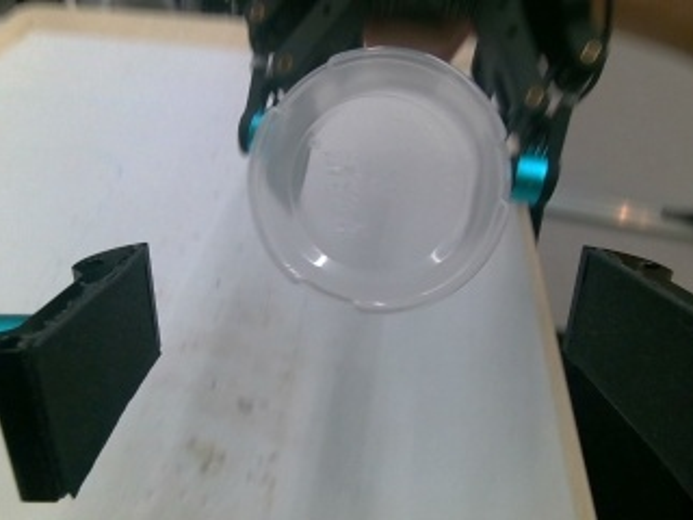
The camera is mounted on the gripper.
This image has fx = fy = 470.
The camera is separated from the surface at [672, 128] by 156.4 cm.
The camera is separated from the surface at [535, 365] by 28.7 cm.
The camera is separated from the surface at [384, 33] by 17.9 cm.
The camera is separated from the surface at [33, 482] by 6.5 cm.
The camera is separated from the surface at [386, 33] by 17.9 cm.
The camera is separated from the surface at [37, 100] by 44.6 cm.
